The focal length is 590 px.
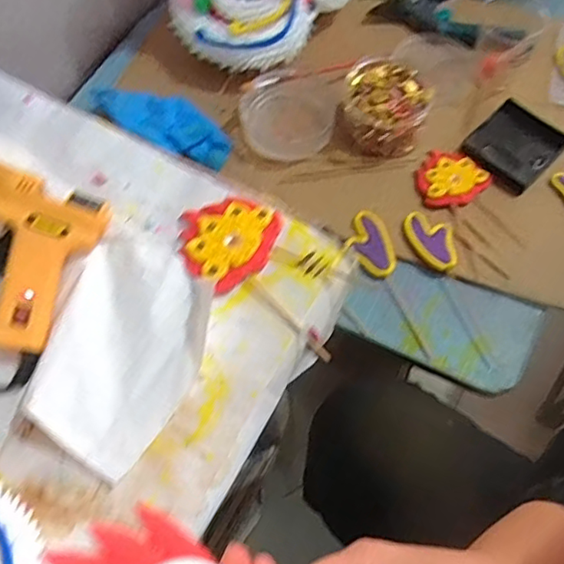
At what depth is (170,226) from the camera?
18.78 inches

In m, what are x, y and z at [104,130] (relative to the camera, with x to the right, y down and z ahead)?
(-0.144, -0.123, 0.522)

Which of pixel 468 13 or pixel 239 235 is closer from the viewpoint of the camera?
pixel 239 235

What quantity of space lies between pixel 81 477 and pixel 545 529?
0.29 m

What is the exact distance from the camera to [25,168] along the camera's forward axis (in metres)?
0.49

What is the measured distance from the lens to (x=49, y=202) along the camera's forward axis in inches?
17.76

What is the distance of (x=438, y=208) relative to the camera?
65.1 cm

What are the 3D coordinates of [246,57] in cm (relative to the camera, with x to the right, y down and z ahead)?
(-3.7, -25.2, 71.0)

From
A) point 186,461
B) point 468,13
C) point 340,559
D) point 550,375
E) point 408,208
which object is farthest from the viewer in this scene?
point 550,375

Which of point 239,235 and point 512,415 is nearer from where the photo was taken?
point 239,235

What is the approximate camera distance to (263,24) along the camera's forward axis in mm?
699

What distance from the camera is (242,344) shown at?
1.418 feet

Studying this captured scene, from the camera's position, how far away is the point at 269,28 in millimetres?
700

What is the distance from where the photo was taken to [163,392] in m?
0.42

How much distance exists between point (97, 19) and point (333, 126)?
0.31 meters

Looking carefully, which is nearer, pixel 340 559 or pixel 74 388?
pixel 340 559

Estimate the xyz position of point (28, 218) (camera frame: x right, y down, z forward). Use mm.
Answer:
(-179, -43, 449)

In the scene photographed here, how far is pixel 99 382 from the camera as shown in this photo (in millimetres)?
420

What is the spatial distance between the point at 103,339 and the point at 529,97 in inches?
22.50

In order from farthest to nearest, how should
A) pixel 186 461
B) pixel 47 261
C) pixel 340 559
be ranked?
pixel 47 261, pixel 186 461, pixel 340 559

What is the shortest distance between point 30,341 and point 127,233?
0.11 meters

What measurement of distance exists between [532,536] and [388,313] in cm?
34.6

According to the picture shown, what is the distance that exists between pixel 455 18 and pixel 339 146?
0.765ft
